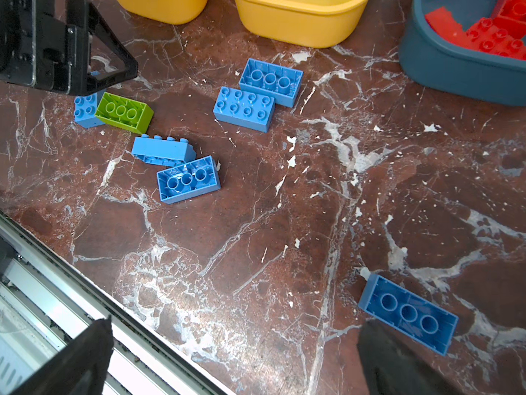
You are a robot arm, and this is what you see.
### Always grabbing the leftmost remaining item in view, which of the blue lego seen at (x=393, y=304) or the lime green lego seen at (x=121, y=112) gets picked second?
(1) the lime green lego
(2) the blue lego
2

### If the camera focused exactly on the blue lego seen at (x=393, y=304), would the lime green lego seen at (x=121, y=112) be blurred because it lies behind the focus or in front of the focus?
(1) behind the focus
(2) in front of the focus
1

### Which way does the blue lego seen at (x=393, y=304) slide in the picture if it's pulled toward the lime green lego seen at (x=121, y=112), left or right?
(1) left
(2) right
1

